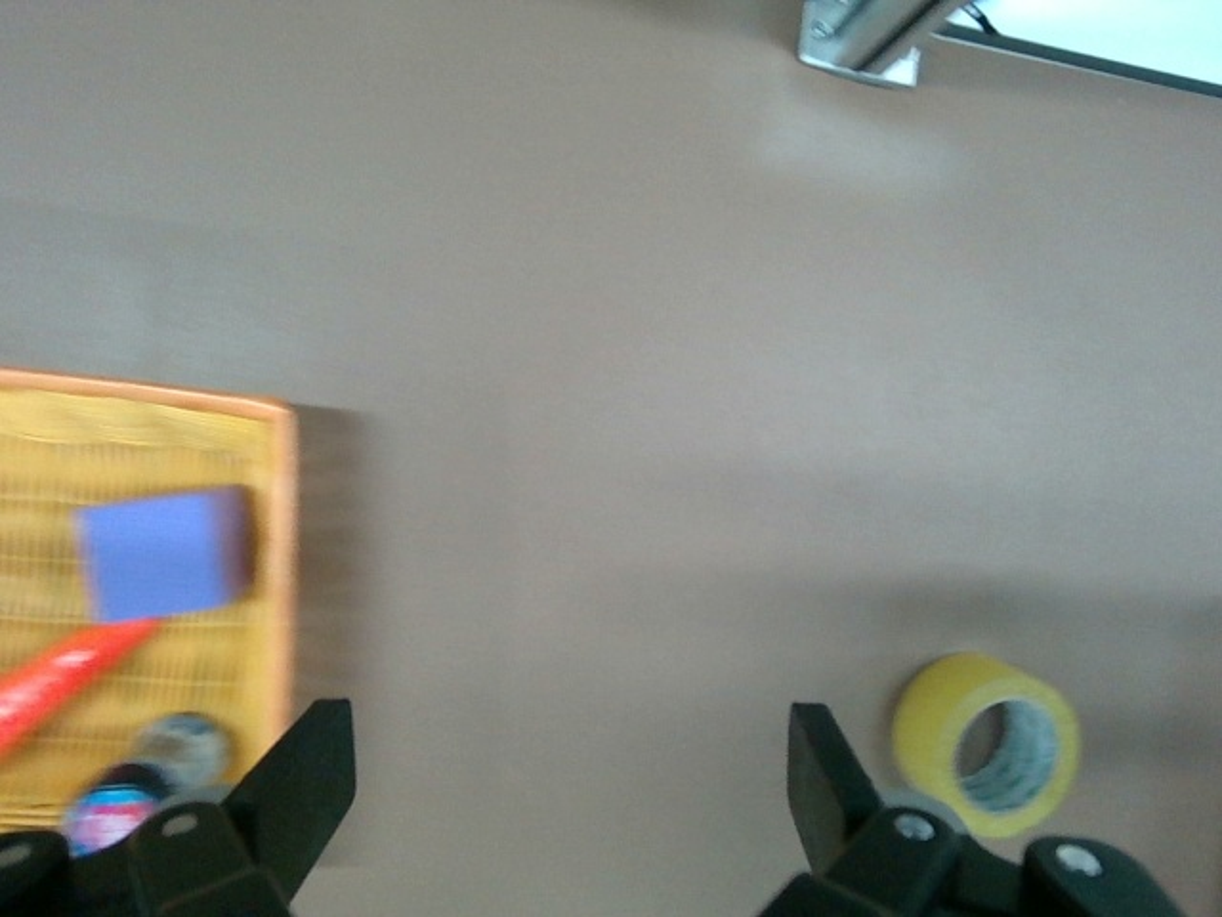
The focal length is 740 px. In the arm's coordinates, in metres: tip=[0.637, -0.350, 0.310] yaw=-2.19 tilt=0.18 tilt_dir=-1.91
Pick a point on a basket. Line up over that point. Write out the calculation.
Basket: at (83, 440)
Spot straight below the gripper: (519, 547)
Error right in the image ≈ -0.248 m
Error up in the image ≈ 0.074 m
Image right, in the arm's axes = (cos(yaw), sin(yaw)) = (cos(-2.19), sin(-2.19)) = (-0.580, -0.814)
Image up, in the arm's axes = (-sin(yaw), cos(yaw)) = (0.814, -0.580)
Move = error right × image right + error up × image up = -0.248 × (-0.580, -0.814) + 0.074 × (0.814, -0.580) = (0.204, 0.159) m
Goal = tip + move = (0.637, -0.350) + (0.204, 0.159) = (0.841, -0.191) m
Length of the move = √(0.204² + 0.159²) = 0.259 m
Lined up already (within 0.02 m)? 0.259 ≥ 0.02, so no
